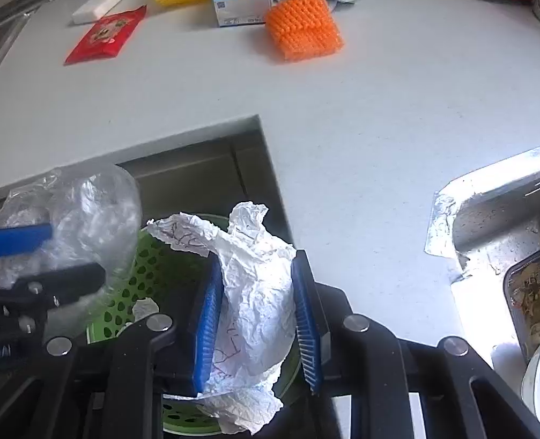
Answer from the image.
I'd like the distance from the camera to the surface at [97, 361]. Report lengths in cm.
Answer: 6.8 cm.
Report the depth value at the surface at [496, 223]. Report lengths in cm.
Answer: 20.8 cm.
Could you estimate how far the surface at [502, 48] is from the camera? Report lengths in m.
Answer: 0.293 m.
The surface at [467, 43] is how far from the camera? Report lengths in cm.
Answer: 29.7 cm.
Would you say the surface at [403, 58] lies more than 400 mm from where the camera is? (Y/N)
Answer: N.
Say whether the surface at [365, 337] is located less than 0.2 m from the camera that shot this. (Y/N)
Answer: Y.
